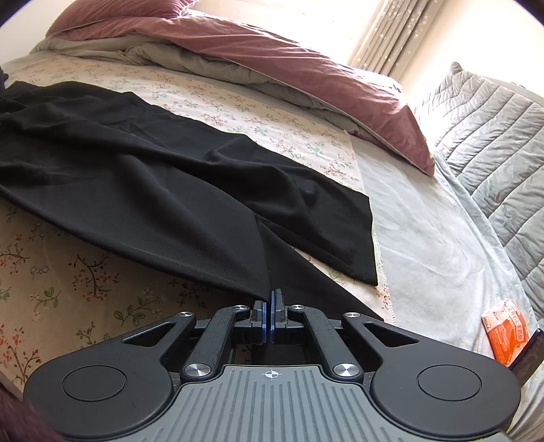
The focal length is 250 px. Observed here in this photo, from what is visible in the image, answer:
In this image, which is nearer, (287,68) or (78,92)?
(78,92)

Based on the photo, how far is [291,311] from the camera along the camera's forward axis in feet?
0.337

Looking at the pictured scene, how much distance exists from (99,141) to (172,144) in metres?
0.119

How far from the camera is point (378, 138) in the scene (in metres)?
0.741

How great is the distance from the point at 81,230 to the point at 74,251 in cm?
3.4

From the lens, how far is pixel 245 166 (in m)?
0.337

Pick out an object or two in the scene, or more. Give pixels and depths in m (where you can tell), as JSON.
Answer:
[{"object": "orange packet", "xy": [506, 333]}, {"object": "grey quilted cover", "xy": [492, 136]}, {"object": "floral bed sheet", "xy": [68, 292], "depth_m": 0.168}]

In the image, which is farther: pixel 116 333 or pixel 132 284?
pixel 132 284

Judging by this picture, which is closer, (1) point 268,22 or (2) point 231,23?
(2) point 231,23

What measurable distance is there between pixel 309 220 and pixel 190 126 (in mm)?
282

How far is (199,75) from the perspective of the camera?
641 millimetres

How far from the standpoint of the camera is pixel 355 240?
37.0 cm

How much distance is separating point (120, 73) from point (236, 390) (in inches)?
31.25

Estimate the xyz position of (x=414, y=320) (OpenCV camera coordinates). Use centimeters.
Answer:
(19.7, 12.0, 30.6)

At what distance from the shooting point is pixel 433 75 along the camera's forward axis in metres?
1.417

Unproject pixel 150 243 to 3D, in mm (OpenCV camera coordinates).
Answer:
(-101, 6, 191)

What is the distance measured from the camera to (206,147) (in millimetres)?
383

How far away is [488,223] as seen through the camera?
0.631 meters
